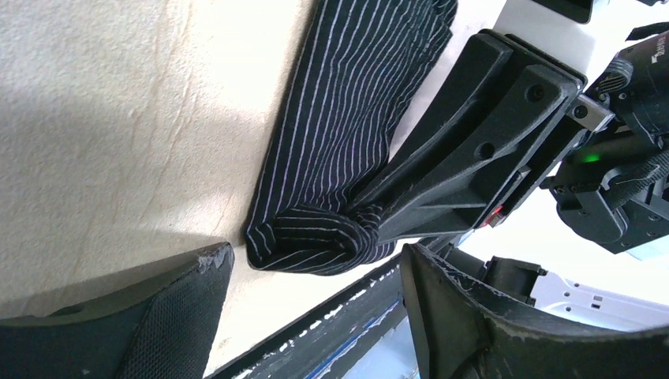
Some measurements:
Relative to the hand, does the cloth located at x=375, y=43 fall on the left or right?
Right

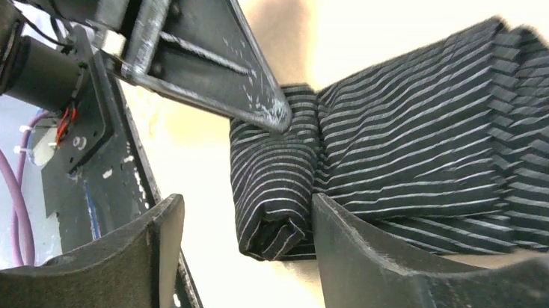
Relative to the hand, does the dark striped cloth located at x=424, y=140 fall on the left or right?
Right

